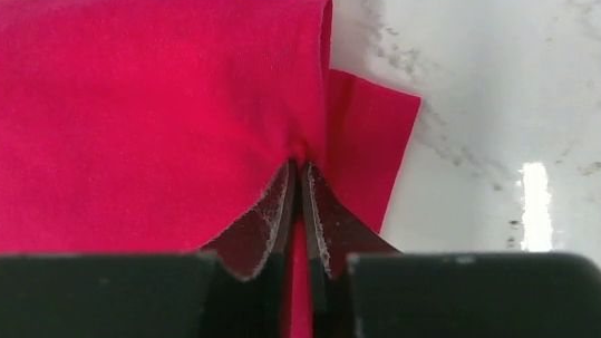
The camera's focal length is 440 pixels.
the crimson t-shirt at <139, 104> ahead of fingertips along the gripper's axis: 0.9 inches.
sideways offset of the crimson t-shirt at <139, 104> from fingertips: Left: 2.2 inches.
